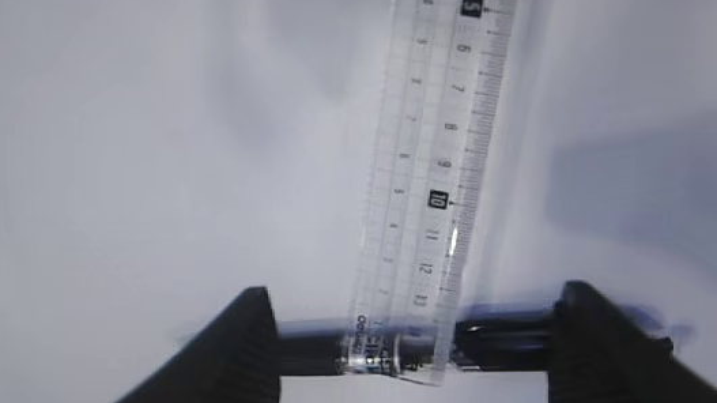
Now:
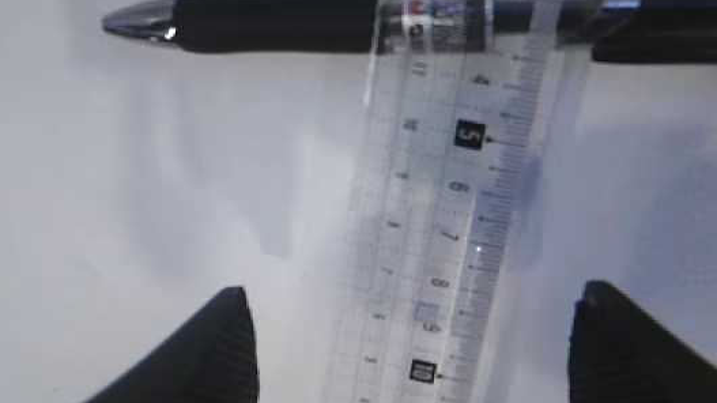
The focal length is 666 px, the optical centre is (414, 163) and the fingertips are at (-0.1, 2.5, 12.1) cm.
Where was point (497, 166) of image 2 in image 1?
[492, 31]
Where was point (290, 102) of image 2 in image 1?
out of view
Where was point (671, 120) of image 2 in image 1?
out of view
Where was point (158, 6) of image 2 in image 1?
out of view
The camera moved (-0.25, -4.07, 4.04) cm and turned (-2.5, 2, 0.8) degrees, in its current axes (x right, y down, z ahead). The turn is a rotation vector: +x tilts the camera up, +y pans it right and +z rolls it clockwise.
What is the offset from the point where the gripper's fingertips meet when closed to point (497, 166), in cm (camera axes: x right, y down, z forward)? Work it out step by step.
In image 1: (492, 31)
Lens distortion: small
Without the rotation = (492, 31) rotated by (2.5, -2, -0.8) degrees = (467, 0)
Shift in y = 0 − 166 = -166 px
Pixels from centre = 0 − 163 = -163 px
Depth = (focal length × move down − pixels from centre × move ahead) ÷ shift = (666 × (-4.07) − (-163) × 4.04) ÷ (-166) = (-2710.62 − (-658.52)) ÷ (-166) = -2052.1 ÷ (-166) = 12.4 cm
Right of the camera = (x − centre x) × depth ÷ focal length = (497 − 414) × 12.4 ÷ 666 = 1.5 cm
Down from the camera = (y − centre y) × depth ÷ focal length = (166 − 163) × 12.4 ÷ 666 = 0.1 cm
From the fingertips = (right, down, depth) − fingertips = (1.5, 0.1, 12.4) − (-0.1, 2.5, 12.1) = (1.6, -2.4, 0.3) cm
Between the fingers? no
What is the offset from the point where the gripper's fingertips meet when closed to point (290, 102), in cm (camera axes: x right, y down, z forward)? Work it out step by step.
In image 1: out of view, so can't triangulate
Depth ≈ 13.1 cm
Right of the camera = (x − centre x) × depth ÷ focal length = (290 − 414) × 13.1 ÷ 666 = -2.4 cm
Down from the camera = (y − centre y) × depth ÷ focal length = (102 − 163) × 13.1 ÷ 666 = -1.2 cm
From the fingertips = (right, down, depth) − fingertips = (-2.4, -1.2, 13.1) − (-0.1, 2.5, 12.1) = (-2.3, -3.7, 1.0) cm
Between the fingers? no
